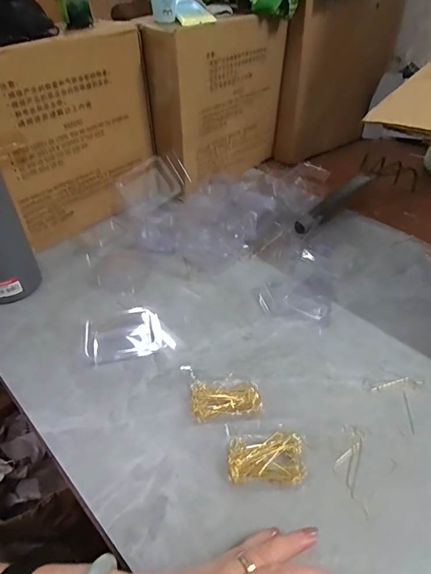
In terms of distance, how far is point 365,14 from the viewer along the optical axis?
30.61 inches

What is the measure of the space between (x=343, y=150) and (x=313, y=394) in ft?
2.191

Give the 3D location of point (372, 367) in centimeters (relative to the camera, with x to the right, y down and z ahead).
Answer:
(18.2, 9.4, 44.9)

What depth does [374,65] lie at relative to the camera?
0.889 metres

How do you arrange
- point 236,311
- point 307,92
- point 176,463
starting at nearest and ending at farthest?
point 176,463 → point 236,311 → point 307,92

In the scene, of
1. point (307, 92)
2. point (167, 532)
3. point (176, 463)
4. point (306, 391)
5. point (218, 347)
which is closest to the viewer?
point (167, 532)

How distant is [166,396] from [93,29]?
509mm

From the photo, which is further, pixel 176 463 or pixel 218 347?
pixel 218 347

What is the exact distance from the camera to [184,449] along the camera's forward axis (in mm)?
374

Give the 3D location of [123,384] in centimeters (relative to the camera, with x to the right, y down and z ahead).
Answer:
(-10.4, 11.0, 43.5)

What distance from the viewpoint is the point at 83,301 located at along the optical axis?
543 mm

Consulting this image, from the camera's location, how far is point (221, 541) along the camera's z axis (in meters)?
0.319

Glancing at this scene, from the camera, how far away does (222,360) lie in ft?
1.500

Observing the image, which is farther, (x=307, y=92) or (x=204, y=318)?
(x=307, y=92)

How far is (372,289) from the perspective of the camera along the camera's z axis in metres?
0.545

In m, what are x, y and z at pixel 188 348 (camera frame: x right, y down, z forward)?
(-0.033, 0.075, 0.470)

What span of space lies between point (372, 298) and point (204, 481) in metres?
0.330

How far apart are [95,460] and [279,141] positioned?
731 millimetres

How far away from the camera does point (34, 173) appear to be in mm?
555

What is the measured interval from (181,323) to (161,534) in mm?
239

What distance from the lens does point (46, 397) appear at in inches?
16.54

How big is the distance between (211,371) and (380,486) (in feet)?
0.653

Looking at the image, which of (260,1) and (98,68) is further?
(260,1)
